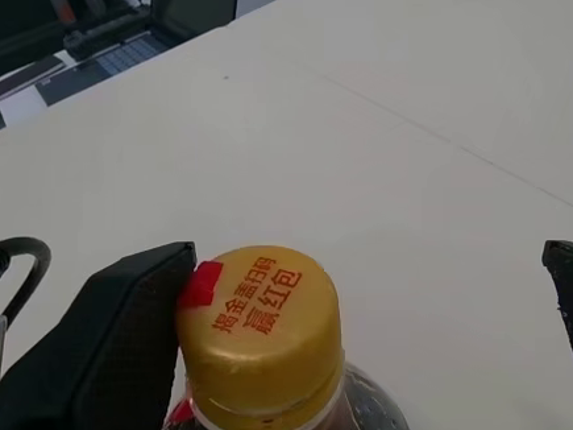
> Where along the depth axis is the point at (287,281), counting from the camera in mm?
94
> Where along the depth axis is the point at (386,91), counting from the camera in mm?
424
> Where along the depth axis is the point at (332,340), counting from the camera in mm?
92
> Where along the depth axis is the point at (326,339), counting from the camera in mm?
89
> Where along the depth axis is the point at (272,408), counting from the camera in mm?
89
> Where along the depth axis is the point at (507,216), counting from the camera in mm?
298
